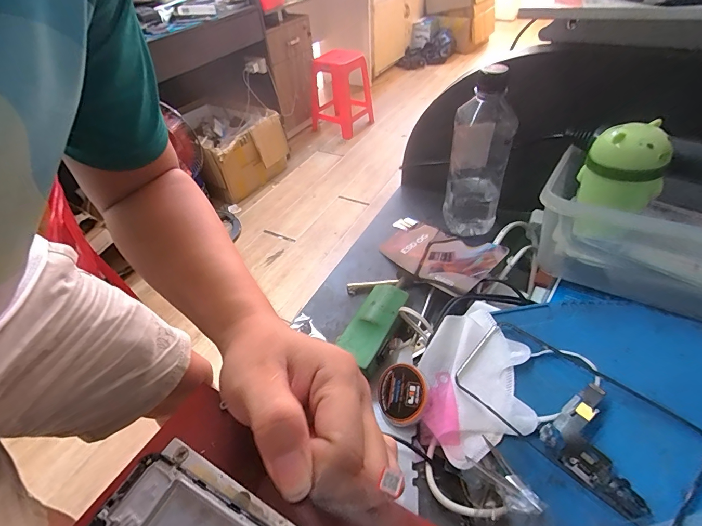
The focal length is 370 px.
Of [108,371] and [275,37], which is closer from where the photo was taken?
[108,371]

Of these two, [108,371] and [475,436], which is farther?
[108,371]

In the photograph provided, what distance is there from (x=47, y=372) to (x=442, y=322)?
18.05 inches

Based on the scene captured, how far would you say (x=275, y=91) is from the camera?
2122 millimetres

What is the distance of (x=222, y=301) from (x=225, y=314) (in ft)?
0.05

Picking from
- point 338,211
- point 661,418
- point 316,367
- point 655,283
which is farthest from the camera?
point 338,211

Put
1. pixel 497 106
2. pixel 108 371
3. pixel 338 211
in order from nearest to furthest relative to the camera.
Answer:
pixel 497 106
pixel 108 371
pixel 338 211

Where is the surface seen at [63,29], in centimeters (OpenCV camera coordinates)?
(-16.4, -13.3, 20.8)

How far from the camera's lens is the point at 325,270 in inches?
64.92

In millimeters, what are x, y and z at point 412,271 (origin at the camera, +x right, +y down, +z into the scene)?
(71, 10, 425)

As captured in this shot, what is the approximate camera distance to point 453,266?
40.1 cm

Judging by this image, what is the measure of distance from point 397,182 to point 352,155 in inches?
17.26

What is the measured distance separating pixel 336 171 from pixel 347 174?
0.284ft

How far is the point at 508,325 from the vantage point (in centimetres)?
31.4

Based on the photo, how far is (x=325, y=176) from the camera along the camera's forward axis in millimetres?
2129

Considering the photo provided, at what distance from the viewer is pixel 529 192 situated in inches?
18.47

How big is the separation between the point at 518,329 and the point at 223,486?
0.25 metres

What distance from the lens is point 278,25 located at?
207.8 centimetres

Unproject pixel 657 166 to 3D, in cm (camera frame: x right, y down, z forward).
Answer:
(23.3, -7.4, 27.9)

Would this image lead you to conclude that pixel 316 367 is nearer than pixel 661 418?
Yes

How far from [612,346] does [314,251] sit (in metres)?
1.48

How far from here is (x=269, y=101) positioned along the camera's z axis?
203.4 centimetres

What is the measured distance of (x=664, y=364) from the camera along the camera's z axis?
0.26 metres
